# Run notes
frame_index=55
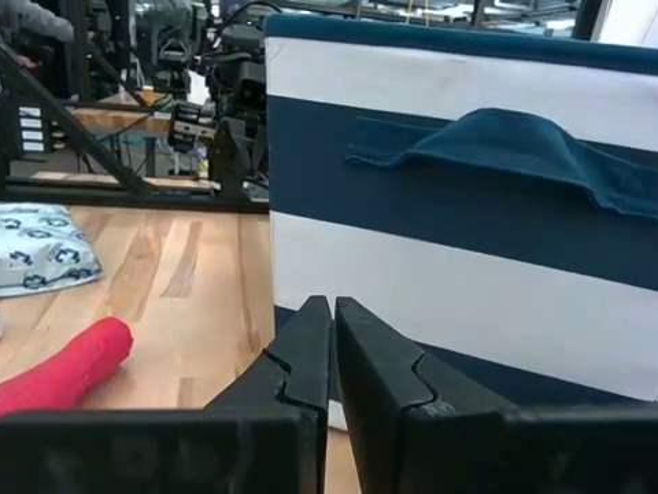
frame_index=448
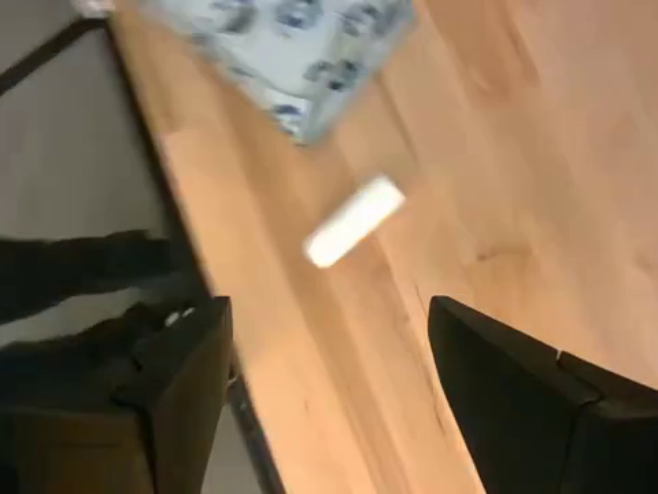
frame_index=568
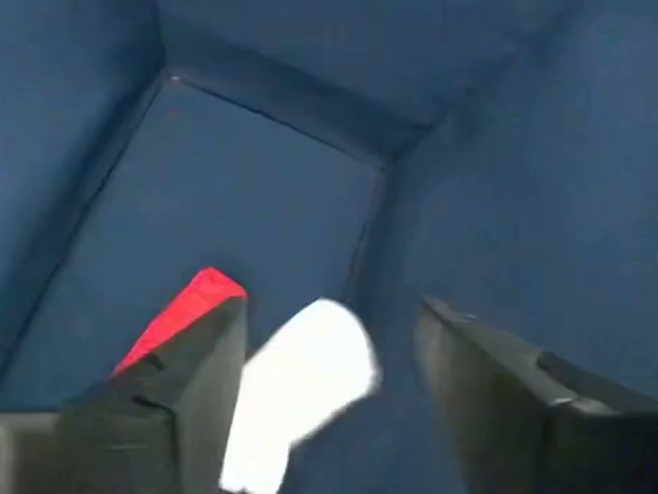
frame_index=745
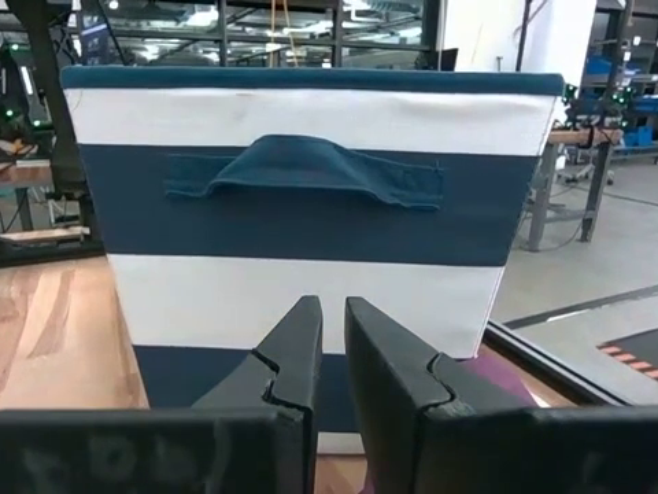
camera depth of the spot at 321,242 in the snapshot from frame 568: 0.355 m.
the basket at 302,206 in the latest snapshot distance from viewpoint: 0.246 m.
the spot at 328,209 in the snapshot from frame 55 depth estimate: 0.250 m.
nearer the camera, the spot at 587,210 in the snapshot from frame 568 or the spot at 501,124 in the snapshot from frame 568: The spot at 587,210 in the snapshot from frame 568.
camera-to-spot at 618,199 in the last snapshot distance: 4.909 m.
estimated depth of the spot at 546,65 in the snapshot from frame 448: 0.290 m.
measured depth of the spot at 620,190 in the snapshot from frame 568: 0.154 m.
